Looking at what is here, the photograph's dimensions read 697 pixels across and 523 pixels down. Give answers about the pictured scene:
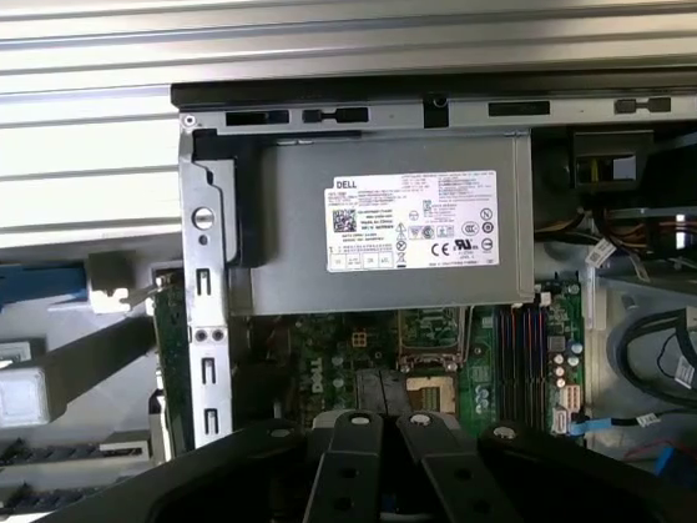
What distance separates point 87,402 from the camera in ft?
1.22

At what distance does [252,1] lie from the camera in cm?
36.2

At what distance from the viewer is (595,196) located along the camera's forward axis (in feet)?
1.09

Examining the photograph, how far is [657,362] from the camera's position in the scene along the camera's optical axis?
370 millimetres

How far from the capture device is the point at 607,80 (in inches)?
8.24

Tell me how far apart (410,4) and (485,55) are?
6.8 centimetres

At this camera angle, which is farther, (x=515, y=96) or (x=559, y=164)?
(x=559, y=164)

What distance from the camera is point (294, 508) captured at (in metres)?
0.11

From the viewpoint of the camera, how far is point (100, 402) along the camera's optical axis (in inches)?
14.69

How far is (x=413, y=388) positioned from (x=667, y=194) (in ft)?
0.68

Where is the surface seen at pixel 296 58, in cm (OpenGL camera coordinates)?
(-3.9, 15.2, -36.5)

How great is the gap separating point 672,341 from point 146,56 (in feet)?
1.51

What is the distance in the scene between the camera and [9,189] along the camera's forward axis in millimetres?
369

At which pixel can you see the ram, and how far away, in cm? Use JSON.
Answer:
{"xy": [33, 456], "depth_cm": 36.5}

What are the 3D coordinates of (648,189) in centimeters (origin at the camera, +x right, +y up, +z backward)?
(17.6, 4.2, -28.6)

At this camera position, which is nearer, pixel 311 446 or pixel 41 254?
pixel 311 446

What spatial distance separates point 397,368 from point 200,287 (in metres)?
0.20

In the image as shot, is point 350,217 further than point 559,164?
No
